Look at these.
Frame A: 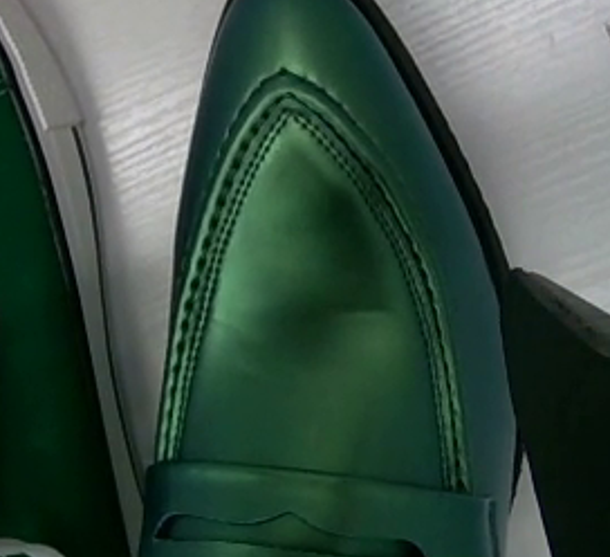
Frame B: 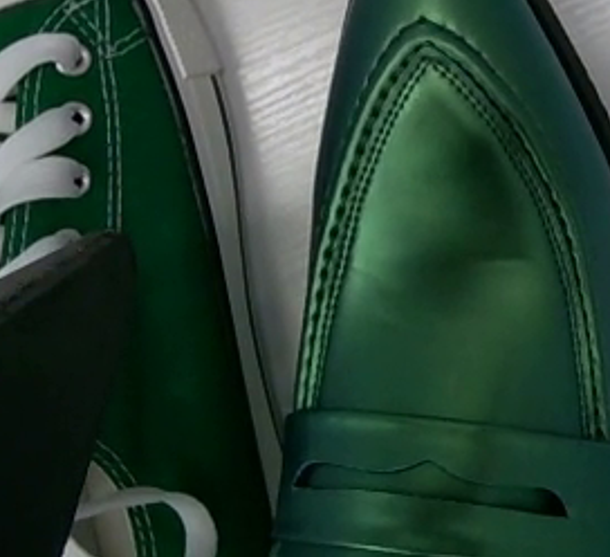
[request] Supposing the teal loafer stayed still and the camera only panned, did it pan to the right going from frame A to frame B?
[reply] No
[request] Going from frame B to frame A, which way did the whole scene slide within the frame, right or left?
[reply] Left
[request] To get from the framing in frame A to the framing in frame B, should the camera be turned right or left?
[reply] Left
